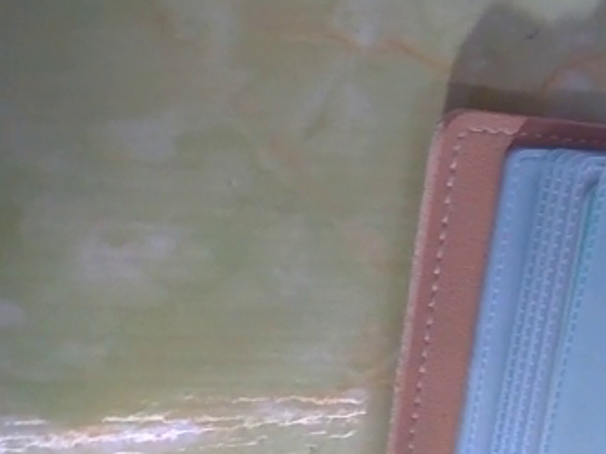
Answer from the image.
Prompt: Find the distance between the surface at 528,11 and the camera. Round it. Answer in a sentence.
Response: Looking through the camera, the surface at 528,11 is about 5 in away.

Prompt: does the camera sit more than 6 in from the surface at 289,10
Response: nope

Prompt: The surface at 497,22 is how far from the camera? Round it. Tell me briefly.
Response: The camera depth at the surface at 497,22 is 5 in.

